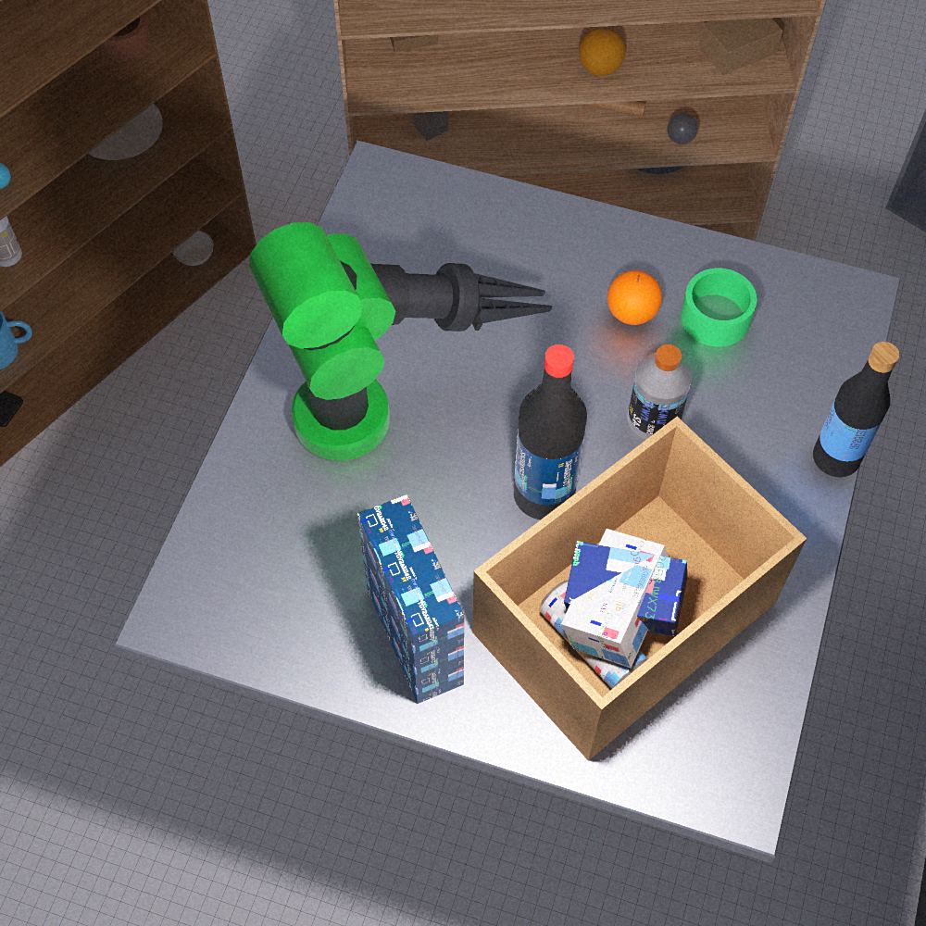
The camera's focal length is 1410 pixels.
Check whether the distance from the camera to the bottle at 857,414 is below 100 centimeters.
No
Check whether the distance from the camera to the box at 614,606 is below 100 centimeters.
No
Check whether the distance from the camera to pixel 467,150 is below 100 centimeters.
No
